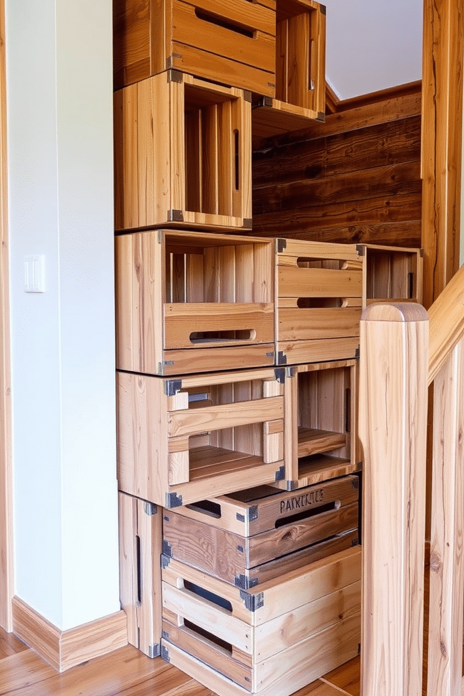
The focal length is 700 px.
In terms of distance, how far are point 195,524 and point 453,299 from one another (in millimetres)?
1001

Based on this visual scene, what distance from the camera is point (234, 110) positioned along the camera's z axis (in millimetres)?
2008

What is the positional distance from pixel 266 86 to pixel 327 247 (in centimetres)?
50

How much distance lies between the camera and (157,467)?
1.84 m

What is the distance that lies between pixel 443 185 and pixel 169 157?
126 cm

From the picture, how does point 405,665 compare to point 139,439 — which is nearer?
point 405,665

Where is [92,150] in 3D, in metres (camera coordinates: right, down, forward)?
(-0.38, -0.53, 1.91)

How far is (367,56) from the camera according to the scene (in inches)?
149

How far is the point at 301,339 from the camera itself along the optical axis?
81.5 inches

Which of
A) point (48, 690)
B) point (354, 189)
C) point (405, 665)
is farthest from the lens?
point (354, 189)

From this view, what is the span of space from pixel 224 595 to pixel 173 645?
10.5 inches

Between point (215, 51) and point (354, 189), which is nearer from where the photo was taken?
point (215, 51)

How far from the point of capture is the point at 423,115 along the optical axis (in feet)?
8.77

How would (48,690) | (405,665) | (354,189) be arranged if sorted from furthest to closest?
(354,189)
(48,690)
(405,665)

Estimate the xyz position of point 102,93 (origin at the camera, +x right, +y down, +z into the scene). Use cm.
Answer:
(-35, -69, 192)

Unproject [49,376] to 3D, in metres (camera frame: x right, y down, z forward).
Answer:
(-0.50, 0.08, 1.93)

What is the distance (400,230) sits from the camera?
281 cm

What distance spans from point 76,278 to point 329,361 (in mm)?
801

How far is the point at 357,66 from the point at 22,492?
2.93 m

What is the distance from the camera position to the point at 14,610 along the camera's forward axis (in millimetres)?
2134

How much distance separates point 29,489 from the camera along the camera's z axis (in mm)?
2059

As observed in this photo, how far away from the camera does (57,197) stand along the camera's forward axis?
1.84m

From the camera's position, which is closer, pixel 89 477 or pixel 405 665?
pixel 405 665
